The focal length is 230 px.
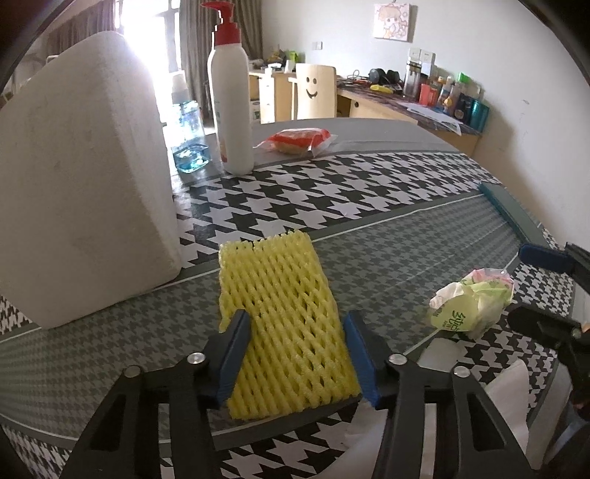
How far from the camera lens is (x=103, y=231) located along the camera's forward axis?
8.8cm

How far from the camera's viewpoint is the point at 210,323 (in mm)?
125

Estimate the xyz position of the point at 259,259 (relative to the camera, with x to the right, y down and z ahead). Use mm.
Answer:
(-24, 2, 141)

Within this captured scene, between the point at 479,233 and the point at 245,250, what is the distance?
0.24m

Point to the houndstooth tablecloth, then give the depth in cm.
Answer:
[368,184], 22.7 cm

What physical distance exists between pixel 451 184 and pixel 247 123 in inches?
10.71

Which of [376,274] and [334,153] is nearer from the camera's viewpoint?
[376,274]

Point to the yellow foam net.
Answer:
[283, 324]

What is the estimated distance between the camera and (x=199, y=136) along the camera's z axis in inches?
8.54

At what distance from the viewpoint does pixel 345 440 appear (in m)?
0.08

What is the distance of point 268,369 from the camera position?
10.0cm

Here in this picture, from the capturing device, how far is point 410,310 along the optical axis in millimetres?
134

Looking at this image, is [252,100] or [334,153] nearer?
[334,153]

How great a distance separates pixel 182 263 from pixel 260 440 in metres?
0.13

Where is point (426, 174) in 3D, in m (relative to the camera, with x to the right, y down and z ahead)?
(0.178, -0.114, 0.261)

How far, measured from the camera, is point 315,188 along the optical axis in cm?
21.6

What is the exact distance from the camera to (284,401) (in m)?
0.09

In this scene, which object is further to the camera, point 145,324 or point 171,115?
point 171,115

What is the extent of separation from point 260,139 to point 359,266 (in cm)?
24.5
